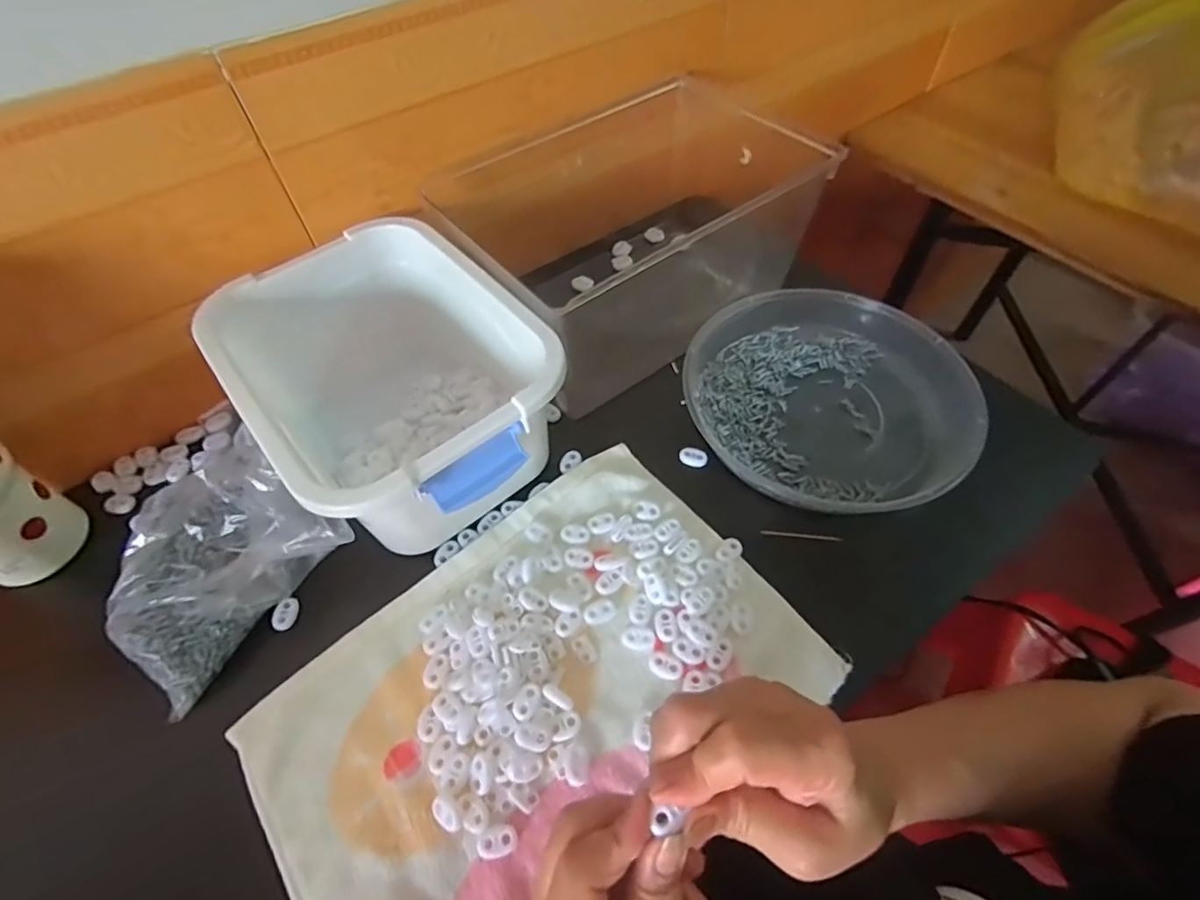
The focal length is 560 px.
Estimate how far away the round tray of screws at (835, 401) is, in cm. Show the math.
Endpoints: (685, 401), (987, 401)
True size ~ 25.4 cm
Size in pixels = 987 - 685 = 302 px
Distance = focal length * true size / size in pixels = 560 * 25.4 / 302 = 47.1 cm
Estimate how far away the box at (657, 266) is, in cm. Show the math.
Endpoints: (562, 344), (842, 147)
True size ~ 32.8 cm
Size in pixels = sqrt((842 - 562)**2 + (344 - 147)**2) = 342 px
Distance = focal length * true size / size in pixels = 560 * 32.8 / 342 = 53.7 cm
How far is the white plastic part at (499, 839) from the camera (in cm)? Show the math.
Endpoints: (477, 841), (517, 841)
True size ~ 2.3 cm
Size in pixels = 517 - 477 = 40 px
Distance = focal length * true size / size in pixels = 560 * 2.3 / 40 = 32.2 cm
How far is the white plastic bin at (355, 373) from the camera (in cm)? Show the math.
Endpoints: (310, 250), (489, 511)
True size ~ 24.3 cm
Size in pixels = sqrt((489 - 310)**2 + (511 - 250)**2) = 316 px
Distance = focal length * true size / size in pixels = 560 * 24.3 / 316 = 43.1 cm
